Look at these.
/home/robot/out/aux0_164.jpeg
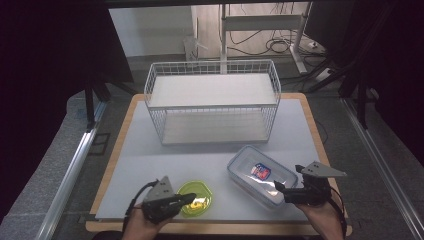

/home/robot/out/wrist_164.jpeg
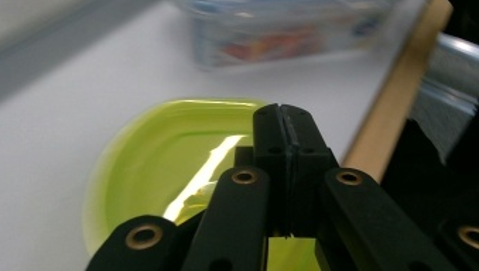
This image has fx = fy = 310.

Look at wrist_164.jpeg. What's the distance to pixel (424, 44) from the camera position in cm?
Looks like 32.8 centimetres.
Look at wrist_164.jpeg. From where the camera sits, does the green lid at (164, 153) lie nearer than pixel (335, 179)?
No.
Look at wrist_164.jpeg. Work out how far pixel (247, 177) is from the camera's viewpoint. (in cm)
It's about 8.1 centimetres away.
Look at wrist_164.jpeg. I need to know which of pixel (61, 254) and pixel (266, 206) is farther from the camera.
Probably pixel (61, 254).
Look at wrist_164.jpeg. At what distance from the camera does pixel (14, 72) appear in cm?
Roughly 25.0 centimetres.
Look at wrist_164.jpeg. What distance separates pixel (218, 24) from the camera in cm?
Its depth is about 21.9 centimetres.
